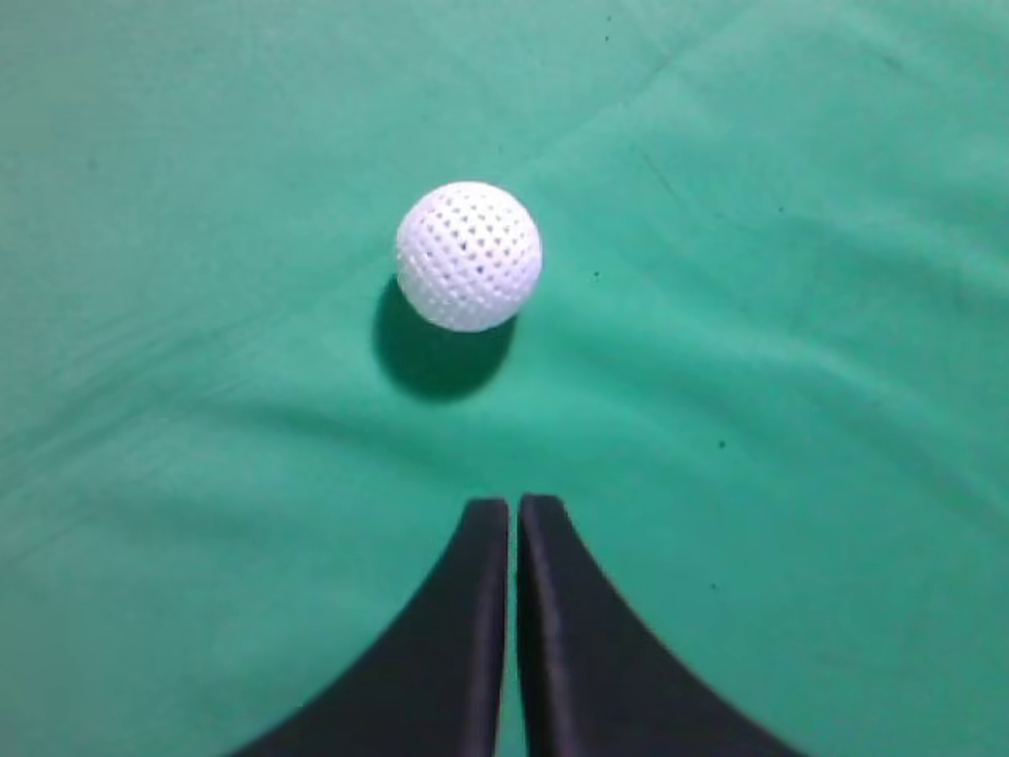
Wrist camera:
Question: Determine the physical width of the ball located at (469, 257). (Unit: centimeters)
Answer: ~3.9 cm

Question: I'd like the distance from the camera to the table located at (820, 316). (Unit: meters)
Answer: ~0.242 m

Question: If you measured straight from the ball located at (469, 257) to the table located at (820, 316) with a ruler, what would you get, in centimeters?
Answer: ~11.7 cm

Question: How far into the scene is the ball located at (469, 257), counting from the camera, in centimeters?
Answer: ~19.7 cm

